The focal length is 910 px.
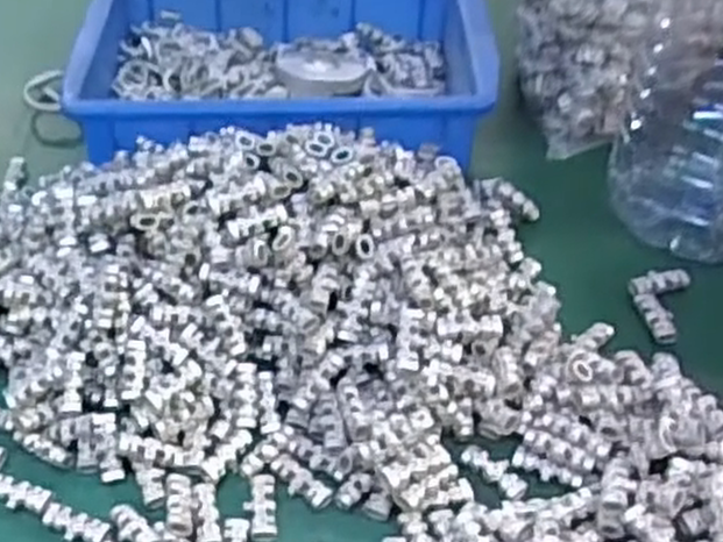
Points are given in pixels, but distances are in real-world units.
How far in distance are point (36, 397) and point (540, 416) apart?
22.8 centimetres

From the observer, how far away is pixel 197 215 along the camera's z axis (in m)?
0.439

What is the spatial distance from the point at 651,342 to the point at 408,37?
0.934 ft

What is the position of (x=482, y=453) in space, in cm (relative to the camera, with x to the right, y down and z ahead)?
(5.2, 8.0, 40.9)

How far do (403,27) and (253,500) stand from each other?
1.239ft

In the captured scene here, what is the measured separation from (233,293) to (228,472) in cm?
8.6

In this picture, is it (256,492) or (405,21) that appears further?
(405,21)

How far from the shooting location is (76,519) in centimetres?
37.2

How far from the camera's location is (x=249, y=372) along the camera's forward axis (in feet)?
1.385

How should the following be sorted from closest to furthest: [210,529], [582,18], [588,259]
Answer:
1. [210,529]
2. [588,259]
3. [582,18]

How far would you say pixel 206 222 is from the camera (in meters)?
0.437

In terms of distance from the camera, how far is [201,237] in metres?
0.435

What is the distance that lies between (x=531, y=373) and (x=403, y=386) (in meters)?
0.061

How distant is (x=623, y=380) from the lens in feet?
1.411

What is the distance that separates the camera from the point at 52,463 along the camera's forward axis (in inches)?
15.54

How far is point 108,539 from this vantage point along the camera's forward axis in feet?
1.199

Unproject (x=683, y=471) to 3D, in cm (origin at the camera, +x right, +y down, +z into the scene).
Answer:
(13.2, 8.3, 39.6)

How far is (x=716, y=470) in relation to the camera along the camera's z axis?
40.5 cm

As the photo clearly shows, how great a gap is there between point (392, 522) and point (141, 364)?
134 mm

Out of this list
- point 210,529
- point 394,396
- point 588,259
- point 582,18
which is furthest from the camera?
point 582,18

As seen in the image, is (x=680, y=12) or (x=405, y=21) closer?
(x=680, y=12)

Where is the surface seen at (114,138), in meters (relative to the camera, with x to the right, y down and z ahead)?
(-0.140, -0.075, 0.508)

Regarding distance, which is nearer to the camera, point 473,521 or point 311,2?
point 473,521
